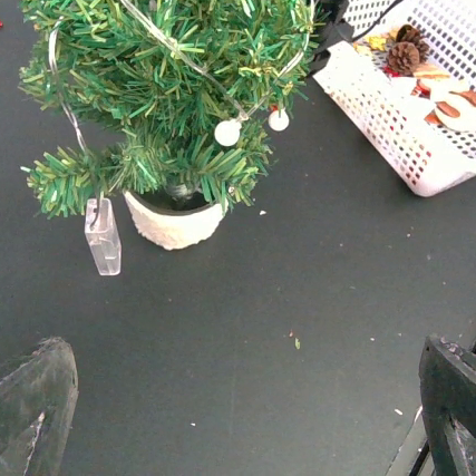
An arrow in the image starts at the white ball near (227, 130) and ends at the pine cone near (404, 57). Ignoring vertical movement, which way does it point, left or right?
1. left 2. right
2. right

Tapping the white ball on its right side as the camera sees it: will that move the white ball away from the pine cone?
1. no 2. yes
2. yes

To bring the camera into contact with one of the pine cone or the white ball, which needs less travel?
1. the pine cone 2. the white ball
2. the white ball

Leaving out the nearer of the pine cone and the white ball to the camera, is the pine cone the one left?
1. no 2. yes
2. yes

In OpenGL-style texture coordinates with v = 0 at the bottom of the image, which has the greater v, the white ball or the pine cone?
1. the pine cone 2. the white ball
1. the pine cone

